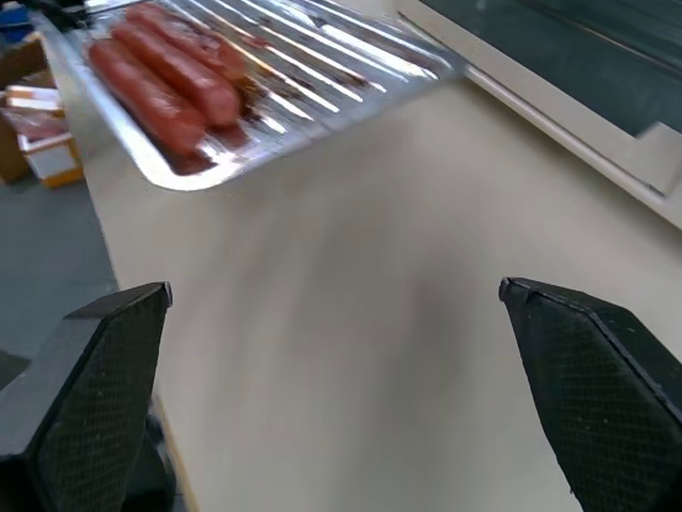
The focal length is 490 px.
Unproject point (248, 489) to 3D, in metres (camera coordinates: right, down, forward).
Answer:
(-0.033, 0.084, 0.173)

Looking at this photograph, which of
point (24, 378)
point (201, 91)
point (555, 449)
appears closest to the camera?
point (24, 378)

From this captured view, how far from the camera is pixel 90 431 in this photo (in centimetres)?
6.3

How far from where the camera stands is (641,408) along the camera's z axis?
64 millimetres

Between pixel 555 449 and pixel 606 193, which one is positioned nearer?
pixel 555 449

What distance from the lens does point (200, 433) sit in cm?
18.7

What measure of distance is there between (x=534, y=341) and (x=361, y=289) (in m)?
0.14

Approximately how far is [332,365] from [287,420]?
1.16 inches

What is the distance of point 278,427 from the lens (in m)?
0.19

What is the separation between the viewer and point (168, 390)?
0.20 meters

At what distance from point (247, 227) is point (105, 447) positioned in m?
0.20

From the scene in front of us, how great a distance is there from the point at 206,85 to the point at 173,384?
13.4 centimetres

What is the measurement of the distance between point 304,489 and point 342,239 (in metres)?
0.12

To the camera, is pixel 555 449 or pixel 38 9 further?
pixel 38 9

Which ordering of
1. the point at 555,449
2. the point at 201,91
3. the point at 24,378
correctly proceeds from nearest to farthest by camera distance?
1. the point at 24,378
2. the point at 555,449
3. the point at 201,91

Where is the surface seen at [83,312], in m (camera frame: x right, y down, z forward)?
(-0.041, 0.009, 0.075)

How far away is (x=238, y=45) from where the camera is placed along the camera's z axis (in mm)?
285

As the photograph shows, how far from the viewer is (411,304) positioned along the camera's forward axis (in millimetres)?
226

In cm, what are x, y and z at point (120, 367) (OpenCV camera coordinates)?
(-3.4, 1.7, 7.4)

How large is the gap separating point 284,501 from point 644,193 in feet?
0.71

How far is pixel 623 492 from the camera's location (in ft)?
0.22

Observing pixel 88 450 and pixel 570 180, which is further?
pixel 570 180

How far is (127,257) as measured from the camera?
0.25 metres
